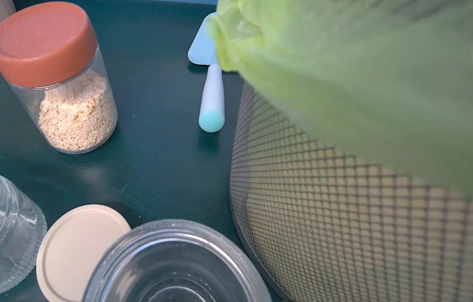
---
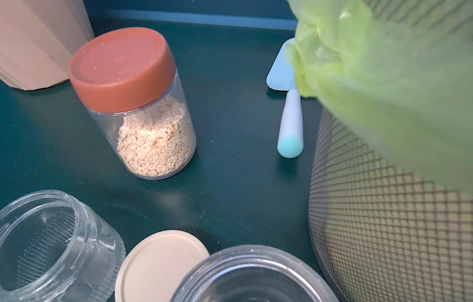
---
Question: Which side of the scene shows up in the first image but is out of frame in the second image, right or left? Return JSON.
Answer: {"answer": "right"}

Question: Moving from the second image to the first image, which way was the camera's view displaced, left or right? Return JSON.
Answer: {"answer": "right"}

